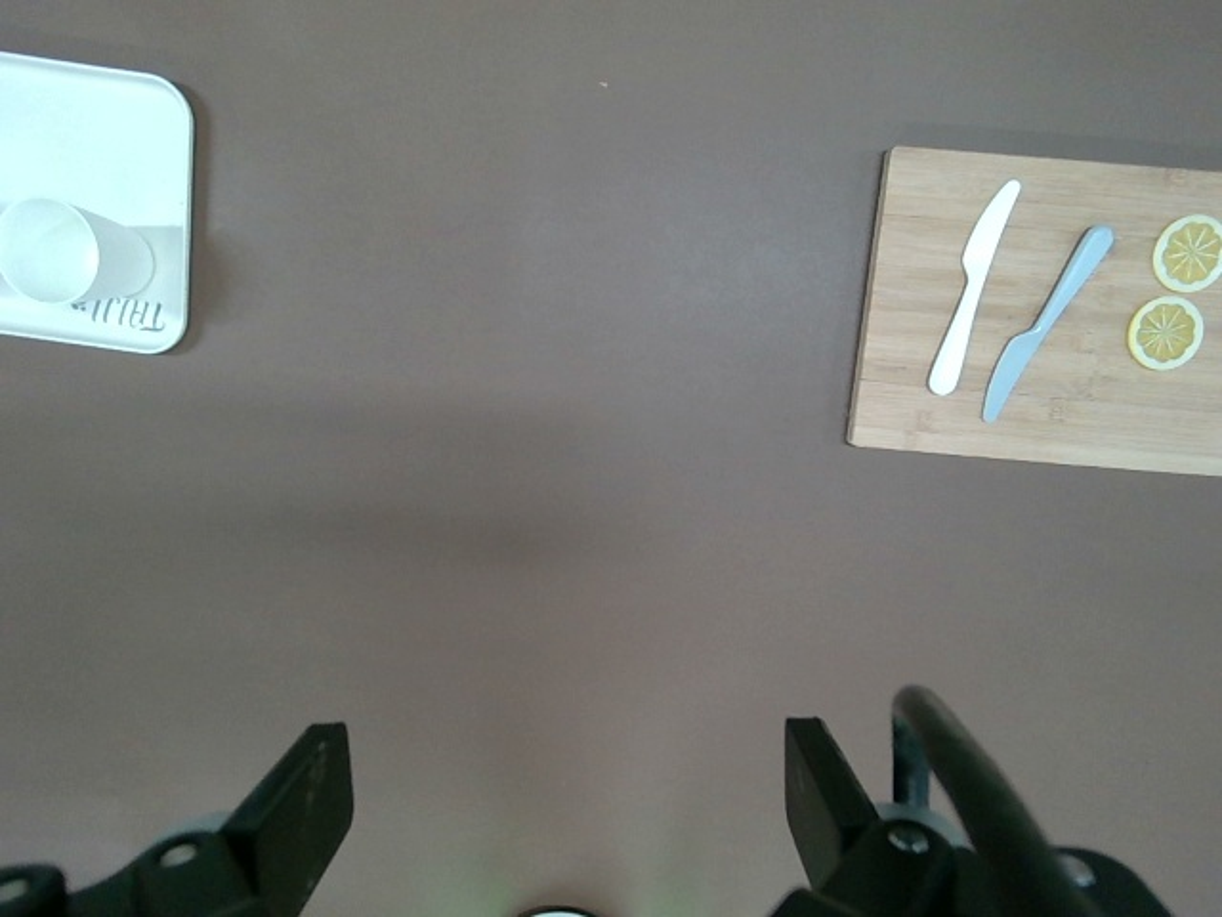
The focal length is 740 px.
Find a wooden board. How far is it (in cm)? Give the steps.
Pixel: (1083, 405)
Opposite edges: (1034, 459), (1059, 162)
Span in the image = √((1059 - 1034)² + (459 - 162)²) = 298 px
Physical span ≈ 23.7 cm
Distance = focal length × physical span / span in the image = 740 × 23.7 / 298 = 58.9 cm
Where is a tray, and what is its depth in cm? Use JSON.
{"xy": [96, 138], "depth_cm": 59.1}
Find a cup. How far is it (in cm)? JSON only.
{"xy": [65, 253], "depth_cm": 57.2}
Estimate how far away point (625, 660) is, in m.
0.664
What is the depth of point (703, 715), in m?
0.672
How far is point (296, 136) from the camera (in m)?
0.591
